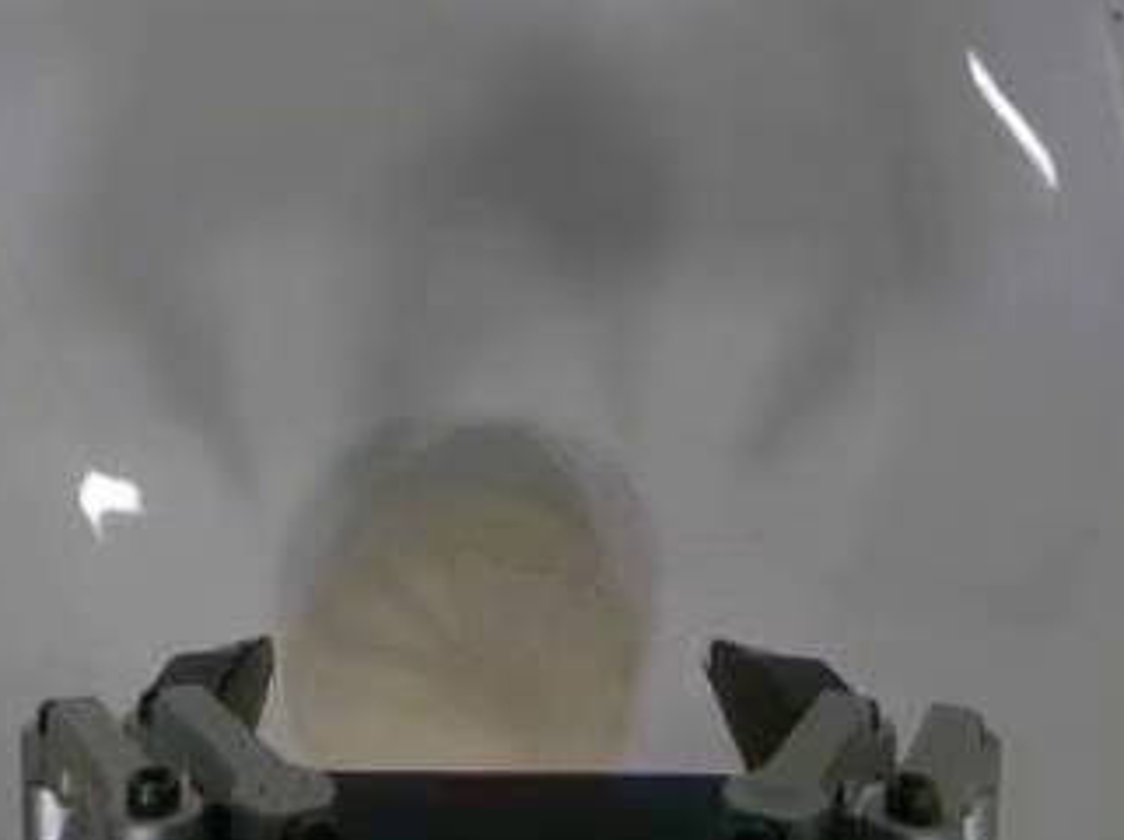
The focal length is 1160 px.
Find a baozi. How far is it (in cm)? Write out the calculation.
Location: (467, 596)
Endpoints: (292, 630), (642, 630)
Size in pixels = 642 - 292 = 350 px
Actual size ≈ 8.2 cm
Distance = focal length × actual size / size in pixels = 1160 × 8.2 / 350 = 27.2 cm
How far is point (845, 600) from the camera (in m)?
0.285
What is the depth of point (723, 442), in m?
0.278
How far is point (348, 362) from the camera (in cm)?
26.5
